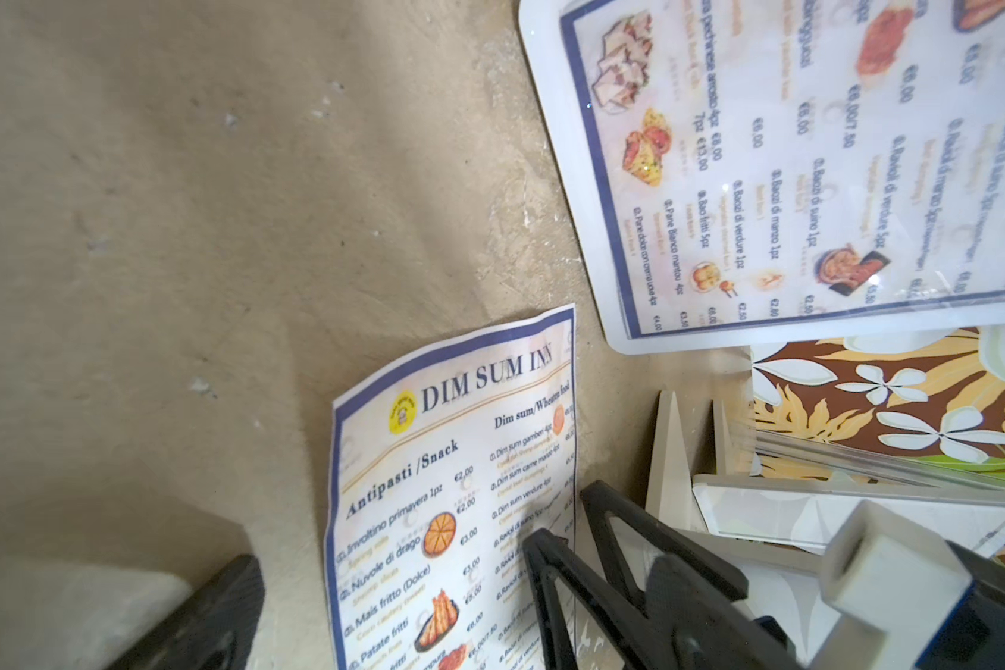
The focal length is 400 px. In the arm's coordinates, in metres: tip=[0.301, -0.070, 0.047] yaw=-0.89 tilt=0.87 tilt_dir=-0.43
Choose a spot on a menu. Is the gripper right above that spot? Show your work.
Menu: pixel (453, 429)
Going straight down, the gripper lands at: (371, 521)
Error right in the picture ≈ 0.036 m
Error up in the picture ≈ 0.019 m
Picture right, in the arm's axes = (cos(yaw), sin(yaw)) = (cos(-0.89), sin(-0.89)) = (0.629, -0.777)
Picture up, in the arm's axes = (-sin(yaw), cos(yaw)) = (0.777, 0.629)
Move = error right × picture right + error up × picture up = 0.036 × (0.629, -0.777) + 0.019 × (0.777, 0.629) = (0.037, -0.016) m
Goal = tip + move = (0.301, -0.070) + (0.037, -0.016) = (0.338, -0.086) m
Length of the move = √(0.037² + (-0.016)²) = 0.040 m
Lined up (within 0.02 m)? 0.040 ≥ 0.02, so no
